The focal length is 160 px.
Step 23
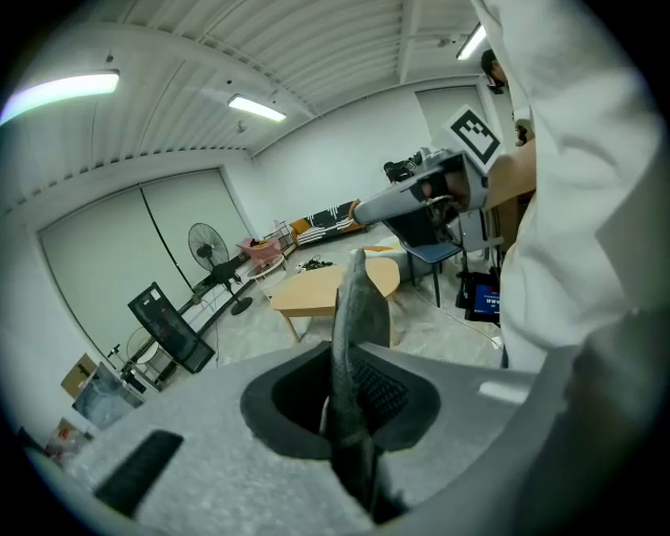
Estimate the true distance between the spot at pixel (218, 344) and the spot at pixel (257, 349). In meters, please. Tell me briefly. My estimate is 0.76 meters.
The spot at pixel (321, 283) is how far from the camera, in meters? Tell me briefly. Estimated at 1.20 meters.
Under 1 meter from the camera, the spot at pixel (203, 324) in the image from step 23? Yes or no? No
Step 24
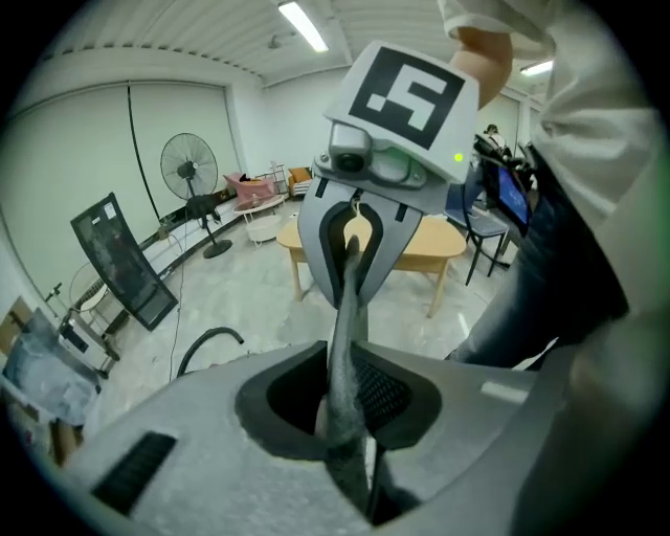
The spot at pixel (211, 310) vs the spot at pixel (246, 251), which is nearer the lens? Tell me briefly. The spot at pixel (211, 310) is closer to the camera.
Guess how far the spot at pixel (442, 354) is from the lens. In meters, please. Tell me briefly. Somewhere near 0.66 meters.
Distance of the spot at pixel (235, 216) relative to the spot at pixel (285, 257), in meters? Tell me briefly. About 1.82 meters, straight-line.
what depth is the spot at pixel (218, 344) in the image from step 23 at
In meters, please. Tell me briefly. 1.64 meters.
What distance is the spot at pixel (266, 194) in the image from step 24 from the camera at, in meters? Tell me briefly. 2.35 meters.
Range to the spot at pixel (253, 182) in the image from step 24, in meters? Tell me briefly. 2.22 meters from the camera.
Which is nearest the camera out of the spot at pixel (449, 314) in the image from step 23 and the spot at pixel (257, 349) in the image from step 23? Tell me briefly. It's the spot at pixel (449, 314) in the image from step 23.
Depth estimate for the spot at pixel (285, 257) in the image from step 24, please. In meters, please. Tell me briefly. 1.53 meters from the camera.
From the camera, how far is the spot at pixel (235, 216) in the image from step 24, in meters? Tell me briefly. The depth is 2.51 meters.
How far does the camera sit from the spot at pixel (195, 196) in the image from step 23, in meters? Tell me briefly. I'd say 2.31 meters.
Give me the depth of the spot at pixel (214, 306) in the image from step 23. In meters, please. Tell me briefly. The depth is 2.30 meters.
